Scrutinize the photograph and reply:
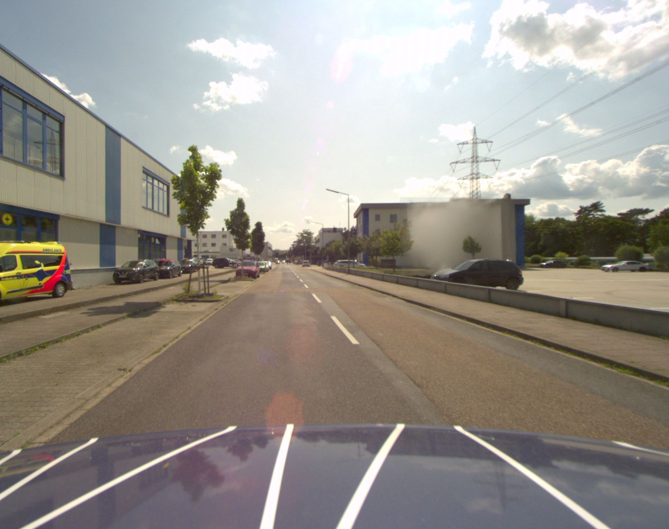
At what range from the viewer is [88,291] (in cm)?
1675

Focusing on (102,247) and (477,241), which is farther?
(477,241)

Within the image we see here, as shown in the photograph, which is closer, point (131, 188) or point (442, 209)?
point (131, 188)

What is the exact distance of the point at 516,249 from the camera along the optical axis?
66.7 metres

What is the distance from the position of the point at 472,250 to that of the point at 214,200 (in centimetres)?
6431

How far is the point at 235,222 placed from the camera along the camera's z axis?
82.3ft

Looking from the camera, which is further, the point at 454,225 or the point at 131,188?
the point at 454,225

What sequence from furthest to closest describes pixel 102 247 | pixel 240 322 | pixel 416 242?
pixel 416 242 > pixel 102 247 > pixel 240 322

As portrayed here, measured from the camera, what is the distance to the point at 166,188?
31402 mm

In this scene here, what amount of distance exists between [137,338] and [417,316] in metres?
7.74

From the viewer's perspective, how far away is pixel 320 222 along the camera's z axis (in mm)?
62809

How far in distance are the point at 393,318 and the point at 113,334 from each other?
7258 mm

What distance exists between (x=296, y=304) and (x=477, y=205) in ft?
210

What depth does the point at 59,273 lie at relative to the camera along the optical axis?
12622 mm

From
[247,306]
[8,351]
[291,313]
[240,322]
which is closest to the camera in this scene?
[8,351]

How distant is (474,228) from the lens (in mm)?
68388

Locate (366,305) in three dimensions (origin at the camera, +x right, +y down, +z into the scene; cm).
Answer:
(111, 149, 1238)

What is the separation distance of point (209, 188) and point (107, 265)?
1356 centimetres

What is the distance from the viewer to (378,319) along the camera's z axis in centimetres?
936

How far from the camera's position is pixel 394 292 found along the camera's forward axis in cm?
1654

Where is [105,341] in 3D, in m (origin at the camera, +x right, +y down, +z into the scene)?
(-4.86, 1.63, 6.33)

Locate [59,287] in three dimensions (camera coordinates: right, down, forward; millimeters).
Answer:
(-11818, 981, 12557)

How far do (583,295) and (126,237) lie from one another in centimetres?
2764
